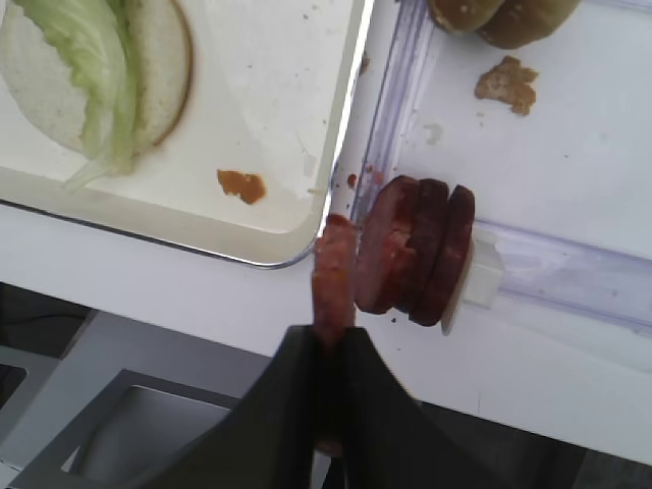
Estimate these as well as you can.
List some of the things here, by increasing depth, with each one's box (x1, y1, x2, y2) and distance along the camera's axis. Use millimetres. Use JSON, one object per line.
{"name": "round bread bun", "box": [478, 0, 581, 49], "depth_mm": 163}
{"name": "brown food crumb", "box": [475, 56, 539, 116], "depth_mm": 219}
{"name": "green lettuce leaf", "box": [14, 0, 138, 189], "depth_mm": 224}
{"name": "clear plastic container", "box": [352, 0, 652, 335], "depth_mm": 228}
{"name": "white rectangular tray", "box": [0, 0, 373, 267], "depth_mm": 233}
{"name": "round bread bun", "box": [0, 0, 192, 154], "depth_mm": 235}
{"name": "brown food crumb", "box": [217, 170, 267, 205], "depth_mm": 248}

